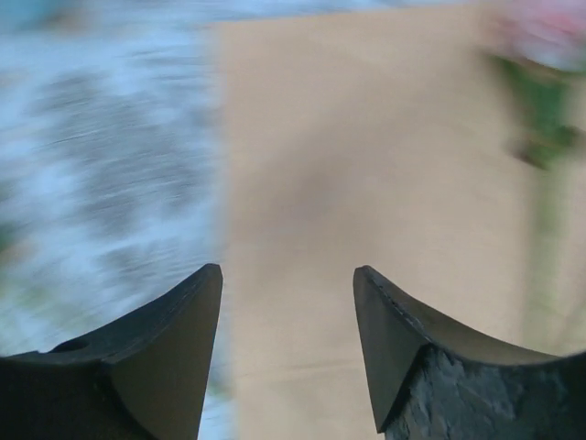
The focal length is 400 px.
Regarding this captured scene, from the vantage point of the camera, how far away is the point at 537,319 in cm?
27.7

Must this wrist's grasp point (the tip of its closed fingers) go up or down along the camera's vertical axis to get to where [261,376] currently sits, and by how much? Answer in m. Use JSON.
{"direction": "down", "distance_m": 0.090}

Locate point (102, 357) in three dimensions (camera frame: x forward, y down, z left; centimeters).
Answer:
(6.3, 2.2, 3.1)

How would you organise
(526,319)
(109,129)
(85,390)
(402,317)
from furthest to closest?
(109,129) > (526,319) > (402,317) > (85,390)

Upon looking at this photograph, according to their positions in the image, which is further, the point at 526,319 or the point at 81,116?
the point at 81,116

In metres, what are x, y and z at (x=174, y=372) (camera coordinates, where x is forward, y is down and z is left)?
(0.091, 0.035, 0.028)

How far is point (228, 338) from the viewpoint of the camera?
0.917 feet

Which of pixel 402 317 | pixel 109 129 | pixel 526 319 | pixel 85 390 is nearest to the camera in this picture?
pixel 85 390

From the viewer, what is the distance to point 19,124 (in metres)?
0.306

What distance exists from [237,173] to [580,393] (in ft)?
0.886

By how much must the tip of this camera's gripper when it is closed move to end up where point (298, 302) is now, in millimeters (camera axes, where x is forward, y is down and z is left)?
(131, 39, -6)

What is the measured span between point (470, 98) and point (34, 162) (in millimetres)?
338

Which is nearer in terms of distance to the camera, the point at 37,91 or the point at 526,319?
the point at 526,319

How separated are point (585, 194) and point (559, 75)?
89 millimetres

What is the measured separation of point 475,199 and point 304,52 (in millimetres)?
170

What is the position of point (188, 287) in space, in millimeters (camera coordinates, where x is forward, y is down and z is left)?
(116, 20, 31)

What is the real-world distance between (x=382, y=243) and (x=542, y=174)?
129 millimetres

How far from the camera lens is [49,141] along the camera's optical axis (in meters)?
0.304

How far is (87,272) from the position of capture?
291mm

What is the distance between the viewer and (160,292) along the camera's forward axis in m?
0.288

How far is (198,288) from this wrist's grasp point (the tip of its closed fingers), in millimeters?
43

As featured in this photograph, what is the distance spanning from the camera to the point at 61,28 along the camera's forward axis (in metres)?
0.316

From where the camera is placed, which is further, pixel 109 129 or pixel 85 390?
pixel 109 129

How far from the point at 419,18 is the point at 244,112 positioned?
0.157 meters

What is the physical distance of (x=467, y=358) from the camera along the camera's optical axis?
0.062 meters

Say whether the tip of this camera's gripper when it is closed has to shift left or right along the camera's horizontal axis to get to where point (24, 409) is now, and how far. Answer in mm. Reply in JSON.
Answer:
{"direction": "left", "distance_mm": 29}

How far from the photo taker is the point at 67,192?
0.299m
